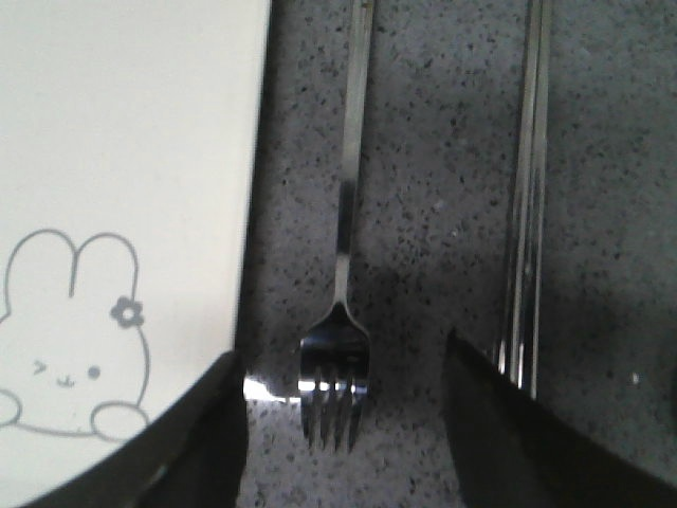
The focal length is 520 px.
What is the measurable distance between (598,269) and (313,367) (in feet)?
0.356

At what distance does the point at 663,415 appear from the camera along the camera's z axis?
0.614ft

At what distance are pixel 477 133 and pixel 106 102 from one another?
0.450 ft

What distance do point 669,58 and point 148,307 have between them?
21.1cm

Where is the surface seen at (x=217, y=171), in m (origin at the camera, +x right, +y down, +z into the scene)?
(-0.043, -0.026, 0.191)

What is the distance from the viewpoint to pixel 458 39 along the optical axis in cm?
19.5

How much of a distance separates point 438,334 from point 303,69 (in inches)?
4.32

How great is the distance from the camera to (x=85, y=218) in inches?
7.53

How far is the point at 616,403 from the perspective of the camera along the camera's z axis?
0.615ft

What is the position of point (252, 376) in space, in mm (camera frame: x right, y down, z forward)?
(-30, 49, 189)

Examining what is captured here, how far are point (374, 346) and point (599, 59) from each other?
5.27 inches

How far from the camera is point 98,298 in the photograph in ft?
0.623

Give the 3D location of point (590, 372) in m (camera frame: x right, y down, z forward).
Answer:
(0.092, 0.047, 0.188)

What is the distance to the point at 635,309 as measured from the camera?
189 mm

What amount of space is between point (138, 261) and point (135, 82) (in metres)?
0.066

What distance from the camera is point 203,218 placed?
0.191 m

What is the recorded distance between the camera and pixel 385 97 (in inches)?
7.62

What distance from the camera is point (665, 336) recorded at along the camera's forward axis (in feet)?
0.618
